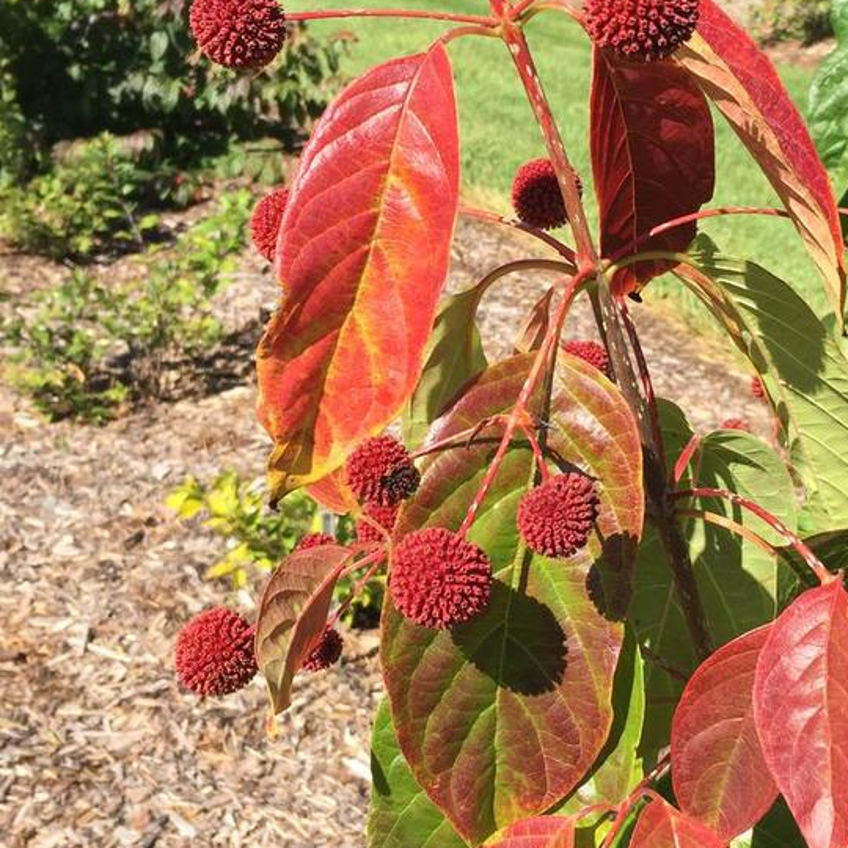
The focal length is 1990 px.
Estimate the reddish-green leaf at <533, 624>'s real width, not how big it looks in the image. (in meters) 0.047 meters
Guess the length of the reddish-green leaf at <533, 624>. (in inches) 3.9 inches
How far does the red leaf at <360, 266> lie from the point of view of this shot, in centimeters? 35.7 centimeters
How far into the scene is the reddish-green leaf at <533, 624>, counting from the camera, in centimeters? 39.9 centimeters
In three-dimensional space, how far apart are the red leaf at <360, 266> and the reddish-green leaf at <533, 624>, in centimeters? 8.8 centimeters
